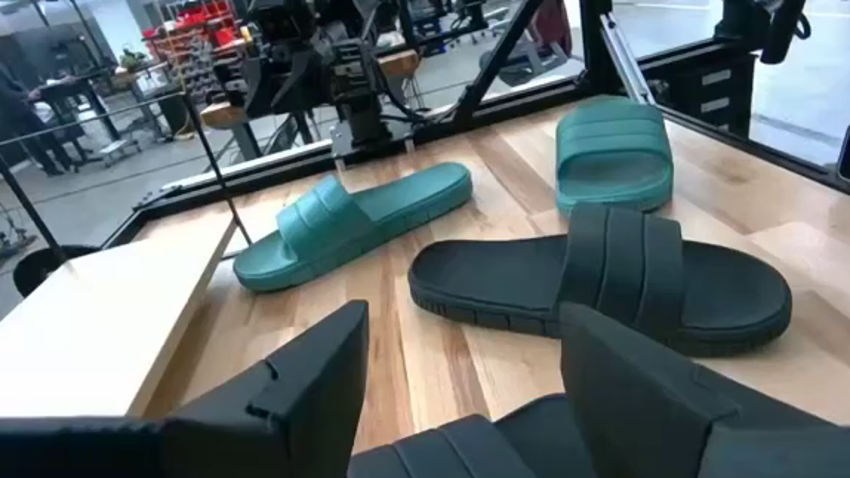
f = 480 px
If a background remover erased everything farther away than the nearer of the ribbed strap at x=325, y=221 and the black slide at x=689, y=290, would the ribbed strap at x=325, y=221 survive?
Answer: No.
The arm must reach the black strap at x=621, y=277, starting from the ribbed strap at x=325, y=221; which direction across the image is that, right or left?
Answer: Right.
As a diptych made by cutting this image in two, which panel omits the black slide at x=689, y=290, right or left?
Answer: Left.
The arm must reach the ribbed strap at x=325, y=221, starting from the black strap at x=621, y=277; which direction across the image is that, right or left?
Answer: Left.
Which way should the camera pan to bring the black slide at x=689, y=290 to the centre of the view, right or left?
Answer: Right.
